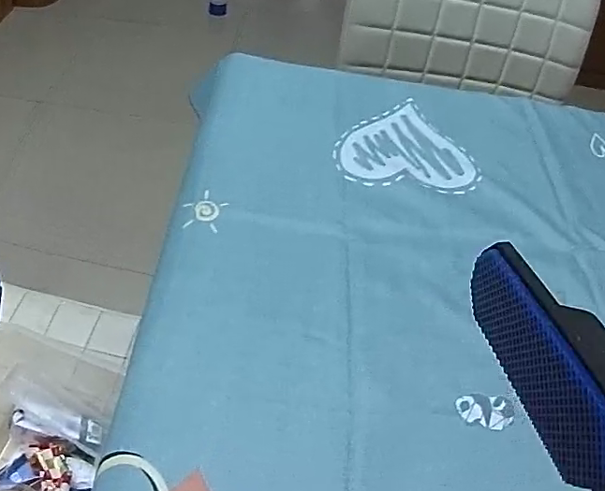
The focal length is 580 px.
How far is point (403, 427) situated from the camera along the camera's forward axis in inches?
16.68

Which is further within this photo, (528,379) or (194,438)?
(194,438)

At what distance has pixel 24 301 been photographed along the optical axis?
775 millimetres

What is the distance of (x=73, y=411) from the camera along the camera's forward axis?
615mm

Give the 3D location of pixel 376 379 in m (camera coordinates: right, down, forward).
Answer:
(0.059, 0.107, 0.449)

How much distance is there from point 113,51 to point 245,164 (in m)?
1.647

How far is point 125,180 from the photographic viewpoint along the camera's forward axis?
5.163 feet

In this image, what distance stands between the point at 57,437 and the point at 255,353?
31.8 centimetres

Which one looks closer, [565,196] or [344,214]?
[344,214]

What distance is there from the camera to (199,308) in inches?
18.36

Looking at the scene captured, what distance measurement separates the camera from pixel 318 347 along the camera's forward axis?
46.0 cm

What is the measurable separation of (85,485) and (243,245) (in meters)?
0.352

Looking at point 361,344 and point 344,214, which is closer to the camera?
point 361,344

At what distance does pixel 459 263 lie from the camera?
0.537 metres

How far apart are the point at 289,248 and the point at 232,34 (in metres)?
1.860

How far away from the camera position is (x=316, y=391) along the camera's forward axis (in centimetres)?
43.4

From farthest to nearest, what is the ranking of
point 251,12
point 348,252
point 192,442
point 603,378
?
point 251,12 > point 348,252 > point 192,442 > point 603,378

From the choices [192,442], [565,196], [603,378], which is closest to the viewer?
[603,378]

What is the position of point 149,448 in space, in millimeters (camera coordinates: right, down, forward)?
(-102, 148, 384)

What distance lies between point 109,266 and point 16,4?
144.5 centimetres

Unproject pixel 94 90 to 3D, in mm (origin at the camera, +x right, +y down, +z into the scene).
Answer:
(-702, -508, 1807)

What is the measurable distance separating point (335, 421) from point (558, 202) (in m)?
0.364

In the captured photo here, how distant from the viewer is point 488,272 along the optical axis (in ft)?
0.372
